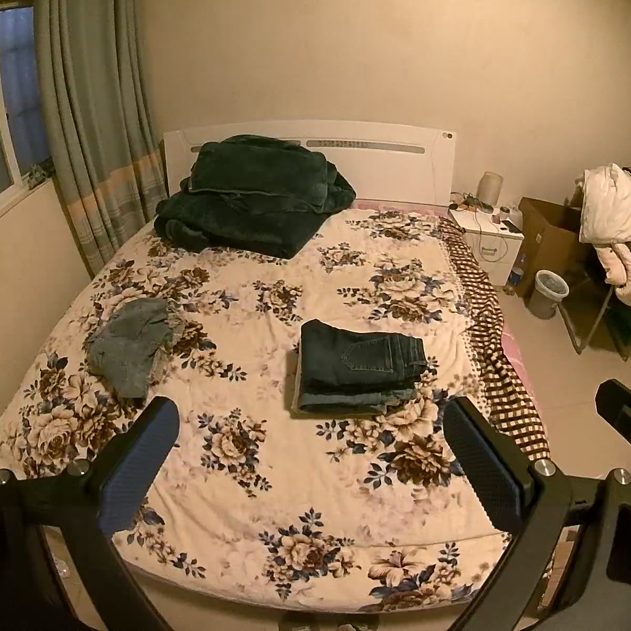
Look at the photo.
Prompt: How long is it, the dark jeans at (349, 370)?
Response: Around 30.8 centimeters long.

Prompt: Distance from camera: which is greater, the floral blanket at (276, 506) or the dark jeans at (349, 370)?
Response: The dark jeans lie farther out.

